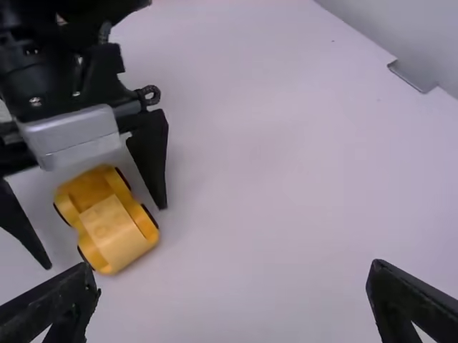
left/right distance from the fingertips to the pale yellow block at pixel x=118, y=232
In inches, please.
left: 3.4
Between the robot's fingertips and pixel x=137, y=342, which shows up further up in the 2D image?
The robot's fingertips
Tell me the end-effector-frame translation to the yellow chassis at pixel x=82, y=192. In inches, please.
left: 5.0, down: 1.8 and forward: 5.4
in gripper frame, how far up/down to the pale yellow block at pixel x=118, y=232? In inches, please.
down: 2.3
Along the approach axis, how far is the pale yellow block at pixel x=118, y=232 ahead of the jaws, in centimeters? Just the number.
10.0
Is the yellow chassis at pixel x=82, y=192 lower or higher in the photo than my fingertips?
Higher
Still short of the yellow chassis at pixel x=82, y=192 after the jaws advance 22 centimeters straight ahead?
No
